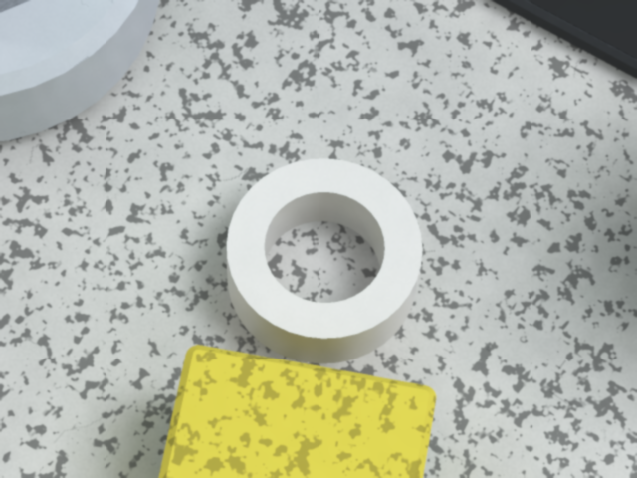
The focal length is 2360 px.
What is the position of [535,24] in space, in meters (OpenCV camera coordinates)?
(0.062, -0.061, 0.672)

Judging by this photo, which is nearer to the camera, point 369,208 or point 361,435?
point 361,435

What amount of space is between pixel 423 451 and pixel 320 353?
0.054m

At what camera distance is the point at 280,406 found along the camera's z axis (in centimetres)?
58.2

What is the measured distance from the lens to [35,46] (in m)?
0.626

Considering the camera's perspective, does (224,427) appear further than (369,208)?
No

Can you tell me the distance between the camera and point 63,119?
651mm

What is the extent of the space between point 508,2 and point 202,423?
0.546ft

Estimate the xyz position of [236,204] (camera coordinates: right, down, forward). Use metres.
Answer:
(-0.023, -0.009, 0.648)

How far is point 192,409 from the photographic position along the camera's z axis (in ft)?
1.907

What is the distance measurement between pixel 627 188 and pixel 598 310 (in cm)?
3.8

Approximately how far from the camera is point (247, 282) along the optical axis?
61.8cm

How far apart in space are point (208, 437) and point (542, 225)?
12.5 centimetres

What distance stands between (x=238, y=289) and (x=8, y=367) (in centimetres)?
6.6

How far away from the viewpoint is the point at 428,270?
2.106 feet

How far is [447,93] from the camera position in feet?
2.179

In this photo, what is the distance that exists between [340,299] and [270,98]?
0.064 m

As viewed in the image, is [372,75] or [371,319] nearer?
[371,319]

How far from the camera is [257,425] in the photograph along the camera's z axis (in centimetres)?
58.0

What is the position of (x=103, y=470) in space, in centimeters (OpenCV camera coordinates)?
(-5.6, 6.0, 61.6)

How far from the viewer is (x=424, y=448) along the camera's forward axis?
1.904 feet
